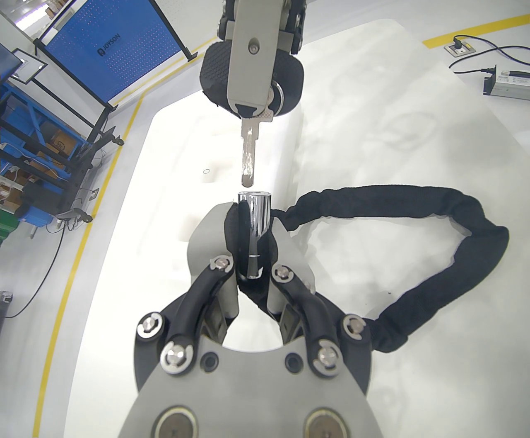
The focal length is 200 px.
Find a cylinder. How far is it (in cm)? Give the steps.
Location: (253, 204)
Edge pixels: (254, 191), (254, 278)
Span in pixels = 278 - 191 = 87 px
Actual span: about 4.8 cm
Distance = focal length * actual span / span in pixels = 200 * 4.8 / 87 = 11.0 cm
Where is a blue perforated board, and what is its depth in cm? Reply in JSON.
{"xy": [111, 43], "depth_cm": 224.8}
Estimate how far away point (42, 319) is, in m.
1.442
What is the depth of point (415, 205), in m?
0.186
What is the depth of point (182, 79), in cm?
229.5
